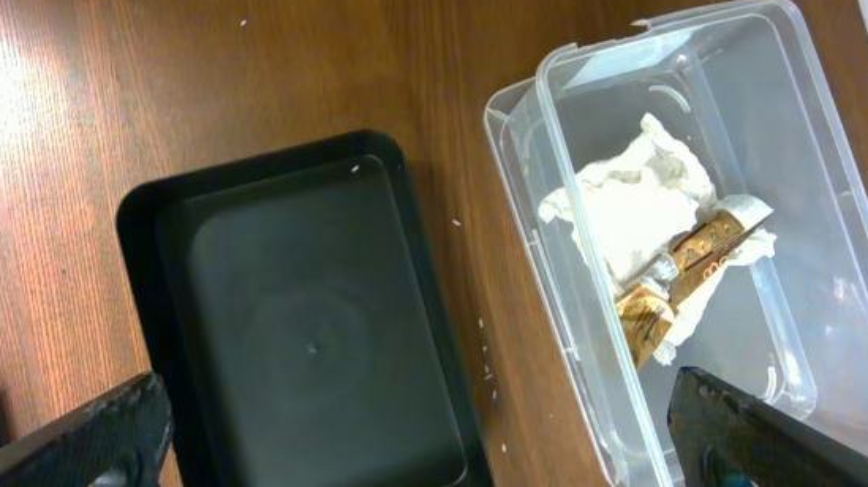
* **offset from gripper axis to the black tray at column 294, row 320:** 9.3 cm to the left and 15.4 cm down
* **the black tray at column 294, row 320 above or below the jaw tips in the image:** above
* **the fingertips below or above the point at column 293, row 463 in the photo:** above
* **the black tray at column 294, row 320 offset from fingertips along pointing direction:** 22.4 cm
